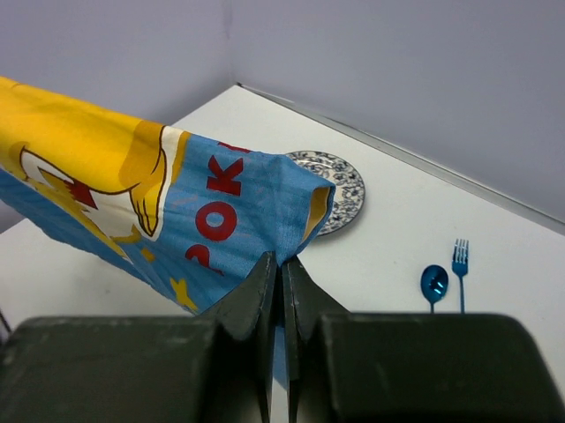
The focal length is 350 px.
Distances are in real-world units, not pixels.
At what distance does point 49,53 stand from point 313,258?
60.5cm

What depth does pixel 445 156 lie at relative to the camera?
674 mm

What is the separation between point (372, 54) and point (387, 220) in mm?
314

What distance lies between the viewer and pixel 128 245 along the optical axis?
21.3 centimetres

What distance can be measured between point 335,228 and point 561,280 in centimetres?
34.5

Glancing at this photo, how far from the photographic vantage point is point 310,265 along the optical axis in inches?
22.37

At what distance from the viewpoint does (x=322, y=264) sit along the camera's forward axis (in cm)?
56.7

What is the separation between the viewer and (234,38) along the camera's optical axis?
88.2 cm

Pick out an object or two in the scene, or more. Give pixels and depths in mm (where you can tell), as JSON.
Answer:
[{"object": "table", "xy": [397, 220], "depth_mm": 612}, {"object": "blue fork", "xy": [461, 257], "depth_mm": 555}, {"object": "cloth", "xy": [221, 195]}, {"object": "plate", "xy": [342, 181], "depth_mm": 668}, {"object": "blue spoon", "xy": [433, 282], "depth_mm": 519}]

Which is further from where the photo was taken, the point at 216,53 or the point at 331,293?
the point at 216,53

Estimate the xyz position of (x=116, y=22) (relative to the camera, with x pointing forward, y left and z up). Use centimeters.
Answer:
(68.7, 32.4, 37.5)

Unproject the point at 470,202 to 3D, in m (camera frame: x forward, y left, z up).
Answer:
(0.625, -0.345, 0.014)

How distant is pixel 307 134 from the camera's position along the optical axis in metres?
0.785

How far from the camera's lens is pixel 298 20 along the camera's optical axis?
2.352 feet

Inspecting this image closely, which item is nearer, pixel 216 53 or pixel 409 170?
pixel 409 170

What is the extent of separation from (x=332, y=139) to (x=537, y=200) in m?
0.397

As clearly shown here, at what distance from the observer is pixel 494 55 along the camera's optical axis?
50.8 cm

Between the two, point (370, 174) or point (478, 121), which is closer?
point (478, 121)
